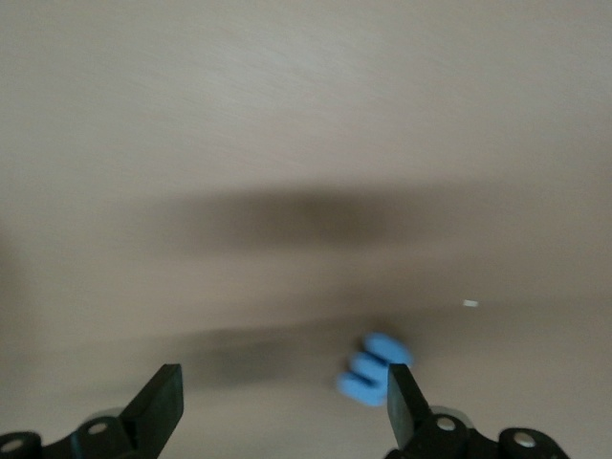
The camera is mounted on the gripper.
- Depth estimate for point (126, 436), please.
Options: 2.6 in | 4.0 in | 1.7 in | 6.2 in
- 4.0 in
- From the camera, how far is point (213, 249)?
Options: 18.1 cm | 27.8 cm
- 18.1 cm
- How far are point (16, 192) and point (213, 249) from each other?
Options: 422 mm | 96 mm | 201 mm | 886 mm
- 96 mm
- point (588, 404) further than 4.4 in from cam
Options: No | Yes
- Yes
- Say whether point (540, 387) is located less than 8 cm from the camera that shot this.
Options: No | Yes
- No
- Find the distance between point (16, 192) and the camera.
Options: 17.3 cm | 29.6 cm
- 17.3 cm
